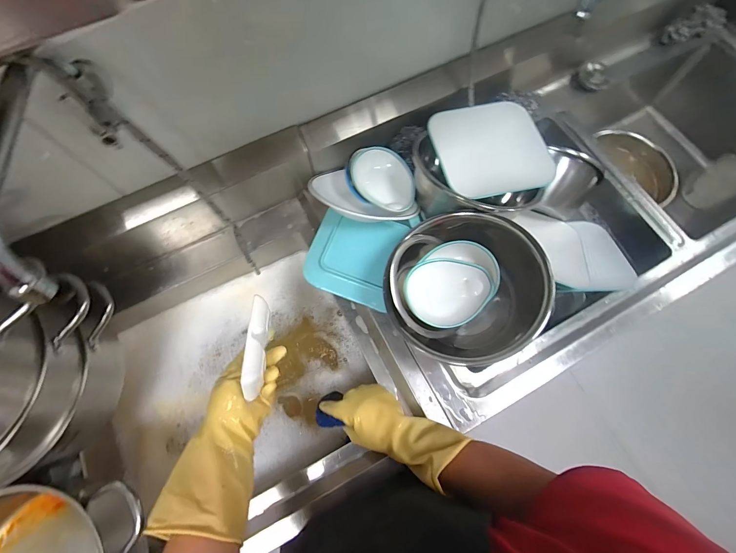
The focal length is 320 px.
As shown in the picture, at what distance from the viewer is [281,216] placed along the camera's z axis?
27.08 inches

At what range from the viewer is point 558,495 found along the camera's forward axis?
1.095ft

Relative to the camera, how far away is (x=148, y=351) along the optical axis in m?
0.708

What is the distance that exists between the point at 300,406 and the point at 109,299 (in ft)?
1.315

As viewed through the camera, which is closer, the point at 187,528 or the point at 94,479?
the point at 187,528

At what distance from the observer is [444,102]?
0.681 meters

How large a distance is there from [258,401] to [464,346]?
0.363 meters

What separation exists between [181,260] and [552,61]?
104.3 cm

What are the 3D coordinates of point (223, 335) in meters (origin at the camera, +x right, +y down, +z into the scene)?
(-0.323, 0.133, 0.722)

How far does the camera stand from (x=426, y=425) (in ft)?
1.599

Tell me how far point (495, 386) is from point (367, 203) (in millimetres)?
425

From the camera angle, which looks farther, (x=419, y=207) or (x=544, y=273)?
(x=419, y=207)

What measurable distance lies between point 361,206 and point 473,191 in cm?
29.4

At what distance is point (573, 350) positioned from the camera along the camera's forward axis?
0.606 m

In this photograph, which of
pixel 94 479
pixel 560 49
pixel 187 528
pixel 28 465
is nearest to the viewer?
pixel 187 528

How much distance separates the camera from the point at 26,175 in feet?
1.467

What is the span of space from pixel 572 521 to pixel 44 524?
0.764 metres

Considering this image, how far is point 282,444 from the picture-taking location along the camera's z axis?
25.63 inches

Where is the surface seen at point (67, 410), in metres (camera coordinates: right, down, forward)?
(-0.458, 0.204, 0.492)

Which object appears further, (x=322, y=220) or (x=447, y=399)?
(x=322, y=220)

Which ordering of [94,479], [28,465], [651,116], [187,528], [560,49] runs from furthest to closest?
[651,116]
[560,49]
[94,479]
[28,465]
[187,528]

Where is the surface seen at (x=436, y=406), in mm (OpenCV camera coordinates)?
(119, 226, 562)

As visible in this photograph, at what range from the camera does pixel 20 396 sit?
43.6 centimetres
